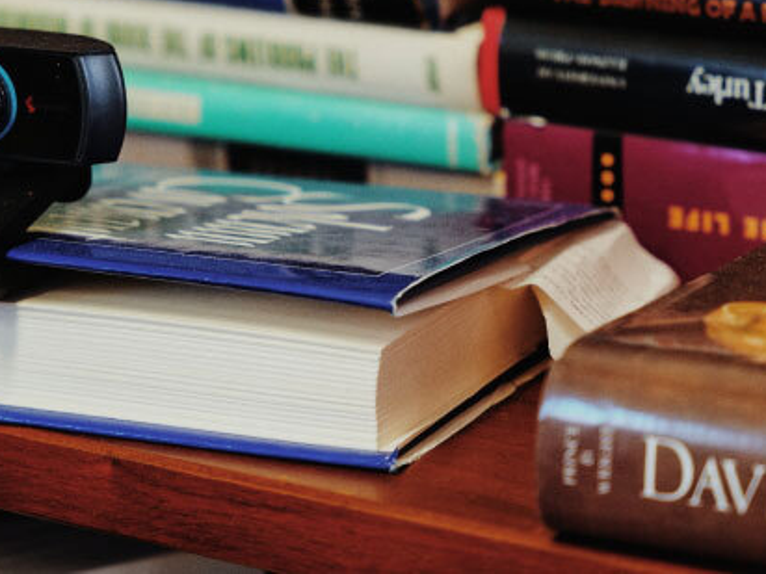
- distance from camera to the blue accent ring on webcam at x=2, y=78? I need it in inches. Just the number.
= 25.8
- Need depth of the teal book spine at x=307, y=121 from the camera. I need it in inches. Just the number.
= 31.8
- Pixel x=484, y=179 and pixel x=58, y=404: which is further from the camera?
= pixel x=484, y=179
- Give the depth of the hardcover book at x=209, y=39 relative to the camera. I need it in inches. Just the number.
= 32.3
